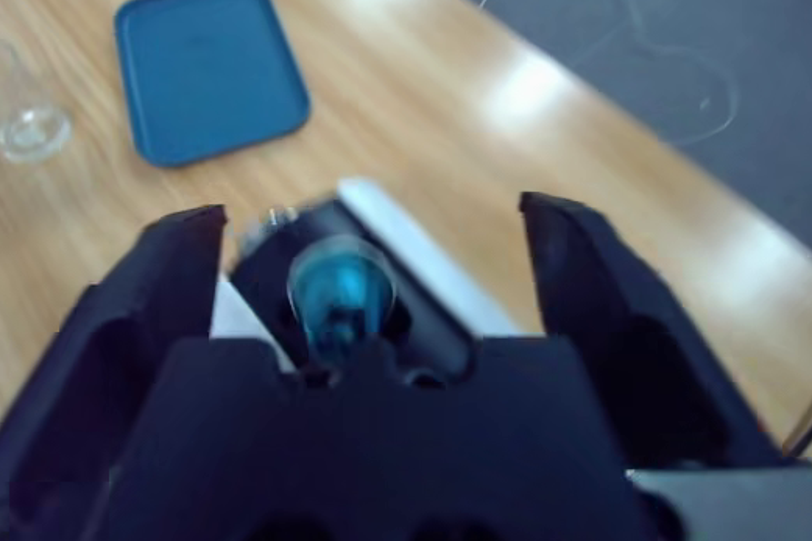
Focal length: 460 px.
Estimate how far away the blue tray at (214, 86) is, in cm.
46.3
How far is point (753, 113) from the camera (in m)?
1.46
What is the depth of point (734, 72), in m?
1.53
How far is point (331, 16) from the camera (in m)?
0.53
